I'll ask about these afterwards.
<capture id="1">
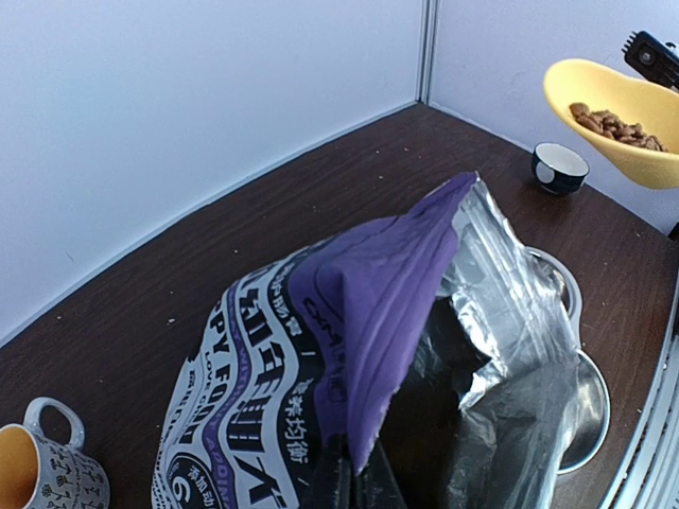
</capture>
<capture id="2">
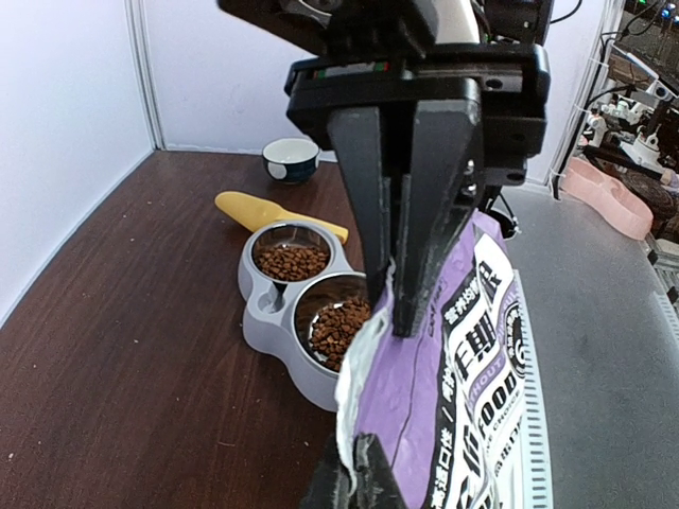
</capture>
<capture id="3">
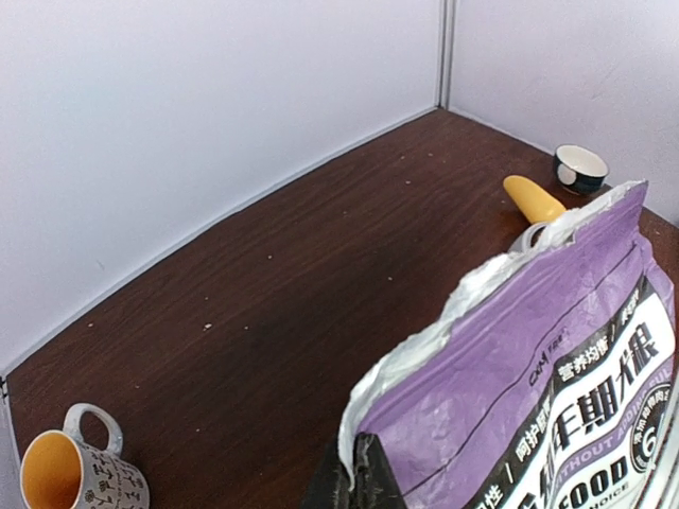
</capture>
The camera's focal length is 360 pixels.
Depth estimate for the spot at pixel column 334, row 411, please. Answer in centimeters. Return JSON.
{"result_cm": 36.3}
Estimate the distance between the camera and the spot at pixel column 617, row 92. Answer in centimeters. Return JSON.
{"result_cm": 52.6}
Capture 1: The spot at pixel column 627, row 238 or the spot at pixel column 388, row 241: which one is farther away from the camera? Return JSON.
{"result": "spot at pixel column 627, row 238"}
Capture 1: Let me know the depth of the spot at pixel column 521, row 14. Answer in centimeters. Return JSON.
{"result_cm": 56.1}
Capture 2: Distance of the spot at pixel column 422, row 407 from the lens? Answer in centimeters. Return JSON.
{"result_cm": 13.0}
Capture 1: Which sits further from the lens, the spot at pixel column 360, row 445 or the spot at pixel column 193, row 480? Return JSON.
{"result": "spot at pixel column 193, row 480"}
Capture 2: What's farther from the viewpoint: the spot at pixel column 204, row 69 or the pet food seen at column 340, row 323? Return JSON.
{"result": "spot at pixel column 204, row 69"}
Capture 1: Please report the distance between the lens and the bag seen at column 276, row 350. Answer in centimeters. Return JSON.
{"result_cm": 13.1}
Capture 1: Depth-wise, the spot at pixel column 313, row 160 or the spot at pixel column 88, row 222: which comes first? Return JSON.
{"result": "spot at pixel column 88, row 222"}
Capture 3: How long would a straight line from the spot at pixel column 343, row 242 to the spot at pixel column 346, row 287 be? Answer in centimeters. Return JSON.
{"result_cm": 8.7}
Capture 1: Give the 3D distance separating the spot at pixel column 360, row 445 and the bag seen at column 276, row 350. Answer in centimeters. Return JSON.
{"result_cm": 6.4}
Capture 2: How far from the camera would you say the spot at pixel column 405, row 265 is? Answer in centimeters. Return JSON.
{"result_cm": 11.5}
